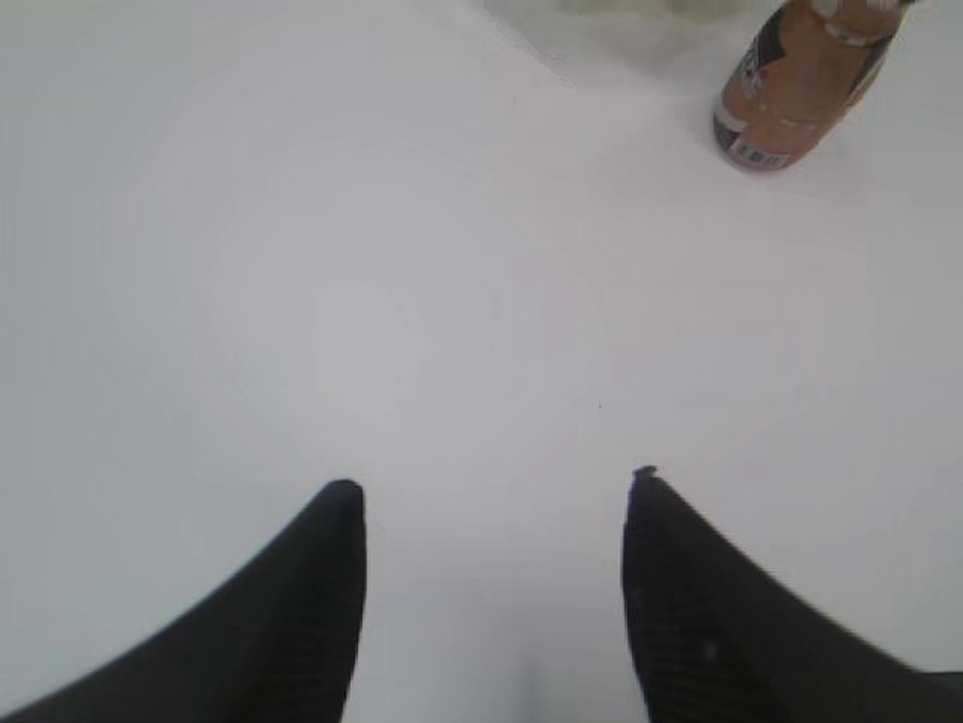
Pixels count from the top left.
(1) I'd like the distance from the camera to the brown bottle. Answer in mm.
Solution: ~321 mm
